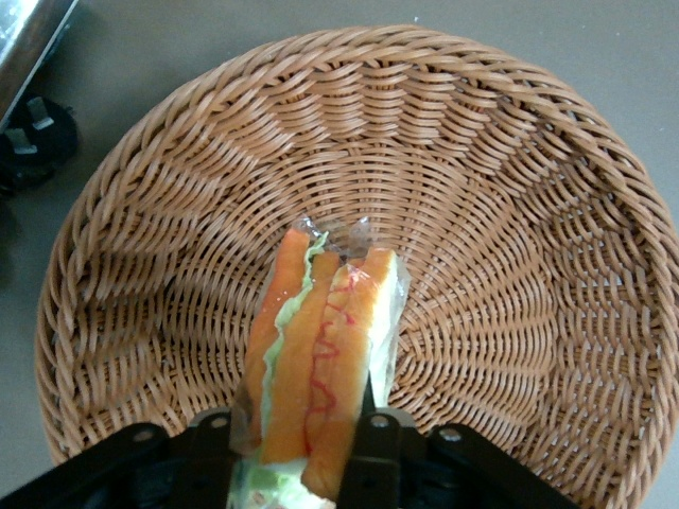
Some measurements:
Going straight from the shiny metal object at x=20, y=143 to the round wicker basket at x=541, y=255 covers 0.259 meters.
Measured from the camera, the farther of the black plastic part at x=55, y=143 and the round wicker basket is the round wicker basket.
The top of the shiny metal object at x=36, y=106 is 0.025 meters above the tabletop.
